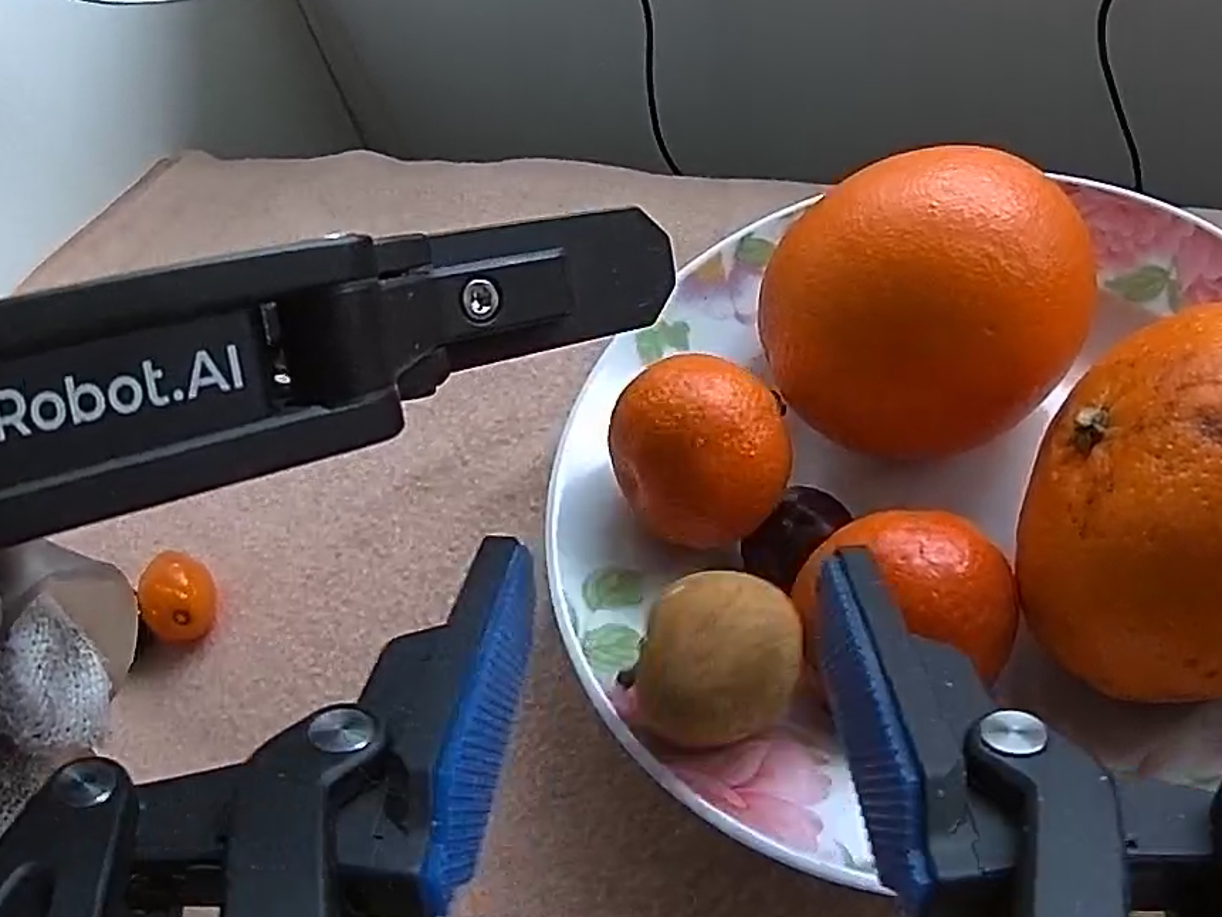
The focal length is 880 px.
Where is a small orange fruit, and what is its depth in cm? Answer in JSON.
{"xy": [697, 437], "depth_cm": 16.0}
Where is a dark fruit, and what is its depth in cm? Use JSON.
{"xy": [775, 552], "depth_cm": 16.7}
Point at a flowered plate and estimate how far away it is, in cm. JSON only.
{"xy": [784, 797], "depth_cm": 12.7}
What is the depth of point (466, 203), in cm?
32.6
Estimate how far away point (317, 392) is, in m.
0.07
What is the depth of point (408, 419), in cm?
25.3
